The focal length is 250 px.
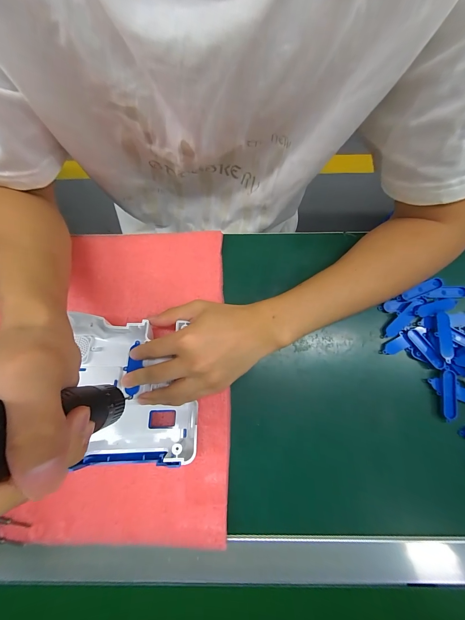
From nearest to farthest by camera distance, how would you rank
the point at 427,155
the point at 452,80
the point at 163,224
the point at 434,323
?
the point at 452,80 < the point at 427,155 < the point at 434,323 < the point at 163,224

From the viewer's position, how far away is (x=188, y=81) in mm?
174

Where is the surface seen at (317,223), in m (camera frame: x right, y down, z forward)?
(0.329, -0.336, 0.953)

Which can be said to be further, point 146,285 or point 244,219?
point 244,219

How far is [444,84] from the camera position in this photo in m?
0.165

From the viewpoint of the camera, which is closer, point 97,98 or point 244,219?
point 97,98

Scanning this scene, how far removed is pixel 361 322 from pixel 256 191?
0.204 metres

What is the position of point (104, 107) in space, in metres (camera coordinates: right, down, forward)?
(-0.118, -0.187, 0.228)

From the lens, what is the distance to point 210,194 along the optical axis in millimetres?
352

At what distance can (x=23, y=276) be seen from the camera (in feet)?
0.603

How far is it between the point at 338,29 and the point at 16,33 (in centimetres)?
21.2

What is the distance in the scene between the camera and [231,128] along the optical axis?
0.229m

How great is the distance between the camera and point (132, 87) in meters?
0.200

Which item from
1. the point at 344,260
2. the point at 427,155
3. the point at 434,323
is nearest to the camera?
the point at 427,155

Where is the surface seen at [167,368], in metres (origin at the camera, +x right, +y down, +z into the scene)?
(-0.060, 0.055, 0.231)

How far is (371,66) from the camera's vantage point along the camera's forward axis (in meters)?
0.169

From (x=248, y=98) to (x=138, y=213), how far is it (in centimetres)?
25.0

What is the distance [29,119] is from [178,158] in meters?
0.129

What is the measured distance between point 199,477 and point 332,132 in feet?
1.155

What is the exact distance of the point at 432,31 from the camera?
0.145 m

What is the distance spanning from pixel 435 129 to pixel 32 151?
34.5cm

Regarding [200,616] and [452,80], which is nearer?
[452,80]

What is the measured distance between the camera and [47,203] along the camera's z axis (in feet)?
0.890
